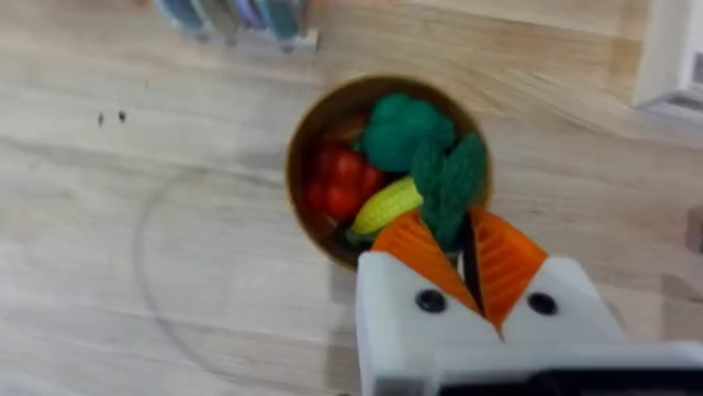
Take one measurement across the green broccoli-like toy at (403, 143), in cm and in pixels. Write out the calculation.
True size ≈ 5.0 cm
Edges: (390, 171), (425, 101)
Apparent size = √((425 − 390)² + (171 − 101)²) = 78 px
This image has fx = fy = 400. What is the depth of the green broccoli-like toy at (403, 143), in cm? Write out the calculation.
Distance = focal length × true size / apparent size = 400 × 5.0 / 78 = 25.6 cm
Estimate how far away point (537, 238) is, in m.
0.366
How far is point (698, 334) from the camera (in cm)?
36.8
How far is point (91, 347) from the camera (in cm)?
34.4
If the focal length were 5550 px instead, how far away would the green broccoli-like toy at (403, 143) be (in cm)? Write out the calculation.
Distance = focal length × true size / apparent size = 5550 × 5.0 / 78 = 355.8 cm
